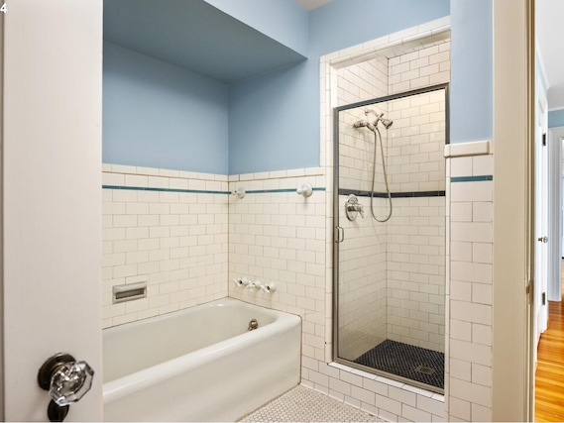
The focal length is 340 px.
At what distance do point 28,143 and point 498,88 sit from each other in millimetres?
1509

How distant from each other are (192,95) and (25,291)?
8.19ft

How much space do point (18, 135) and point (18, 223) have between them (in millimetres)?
124

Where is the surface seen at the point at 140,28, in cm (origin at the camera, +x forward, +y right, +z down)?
(207, -85, -110)

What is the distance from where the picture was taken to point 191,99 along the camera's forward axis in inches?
107

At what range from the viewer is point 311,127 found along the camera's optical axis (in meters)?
2.46

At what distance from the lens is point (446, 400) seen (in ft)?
5.48

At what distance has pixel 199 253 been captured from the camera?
2745 millimetres

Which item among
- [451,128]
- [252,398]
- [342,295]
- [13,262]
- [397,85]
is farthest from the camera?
[397,85]

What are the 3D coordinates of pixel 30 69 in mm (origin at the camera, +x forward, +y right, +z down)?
(500, -367, -207)

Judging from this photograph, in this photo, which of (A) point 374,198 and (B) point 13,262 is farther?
(A) point 374,198

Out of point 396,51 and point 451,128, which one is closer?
point 451,128

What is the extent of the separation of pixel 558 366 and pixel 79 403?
3457mm

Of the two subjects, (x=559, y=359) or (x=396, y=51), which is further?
(x=559, y=359)

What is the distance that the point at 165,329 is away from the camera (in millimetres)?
2431

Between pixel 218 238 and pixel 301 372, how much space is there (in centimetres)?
123

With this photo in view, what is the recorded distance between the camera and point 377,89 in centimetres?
304

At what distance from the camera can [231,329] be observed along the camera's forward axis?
275cm

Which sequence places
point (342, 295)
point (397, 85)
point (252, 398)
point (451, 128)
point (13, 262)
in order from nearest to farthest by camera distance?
point (13, 262), point (451, 128), point (252, 398), point (342, 295), point (397, 85)

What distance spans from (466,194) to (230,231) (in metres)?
1.90

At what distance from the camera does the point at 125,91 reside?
91.3 inches

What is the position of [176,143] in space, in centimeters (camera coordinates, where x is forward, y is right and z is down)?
(261, -80, -52)

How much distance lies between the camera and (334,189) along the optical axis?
2411 millimetres
